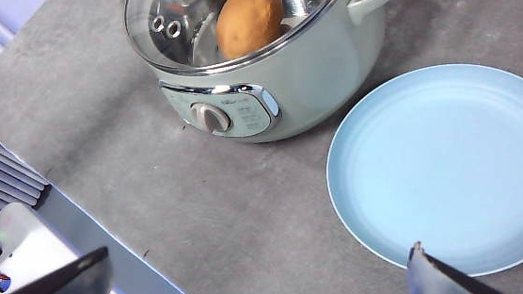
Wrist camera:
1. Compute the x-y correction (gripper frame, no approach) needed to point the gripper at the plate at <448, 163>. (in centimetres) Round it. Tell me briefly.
The gripper should go 17cm right and 5cm down.
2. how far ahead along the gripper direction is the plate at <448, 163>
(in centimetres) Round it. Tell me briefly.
Roughly 24cm ahead of the tips.
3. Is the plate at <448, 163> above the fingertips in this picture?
Yes.
